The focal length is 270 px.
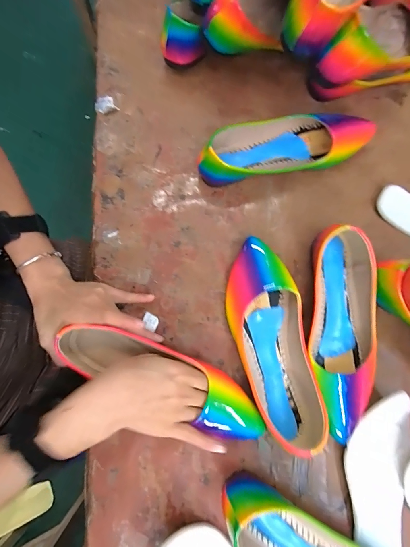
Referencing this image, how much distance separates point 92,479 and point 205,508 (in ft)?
0.456

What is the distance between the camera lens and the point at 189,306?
36.6cm

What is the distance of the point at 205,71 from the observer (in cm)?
43.7

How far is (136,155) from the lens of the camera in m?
0.410

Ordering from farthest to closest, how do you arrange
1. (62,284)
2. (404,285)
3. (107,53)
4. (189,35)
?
(107,53) > (189,35) > (62,284) > (404,285)

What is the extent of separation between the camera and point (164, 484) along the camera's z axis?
0.325 meters

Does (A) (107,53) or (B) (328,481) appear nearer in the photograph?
(B) (328,481)

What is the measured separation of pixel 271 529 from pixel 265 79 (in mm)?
604

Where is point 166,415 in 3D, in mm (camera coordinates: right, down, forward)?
(-39, 146, 282)

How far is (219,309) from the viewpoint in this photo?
14.43 inches

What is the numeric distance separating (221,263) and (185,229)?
0.072 m

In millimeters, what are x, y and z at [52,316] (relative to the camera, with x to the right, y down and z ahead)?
(-175, 50, 315)

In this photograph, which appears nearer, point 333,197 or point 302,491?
point 302,491

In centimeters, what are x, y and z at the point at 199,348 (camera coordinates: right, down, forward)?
(-0.8, 9.8, 35.9)

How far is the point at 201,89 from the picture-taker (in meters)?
0.434

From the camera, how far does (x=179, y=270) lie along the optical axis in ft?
1.237

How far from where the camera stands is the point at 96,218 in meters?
0.390

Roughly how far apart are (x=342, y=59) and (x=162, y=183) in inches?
10.28

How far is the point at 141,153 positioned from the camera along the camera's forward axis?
411mm

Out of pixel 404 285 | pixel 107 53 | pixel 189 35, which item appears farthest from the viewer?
pixel 107 53

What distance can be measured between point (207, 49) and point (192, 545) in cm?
63.9

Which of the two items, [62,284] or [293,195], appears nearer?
[62,284]

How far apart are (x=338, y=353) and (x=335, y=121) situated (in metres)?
0.315
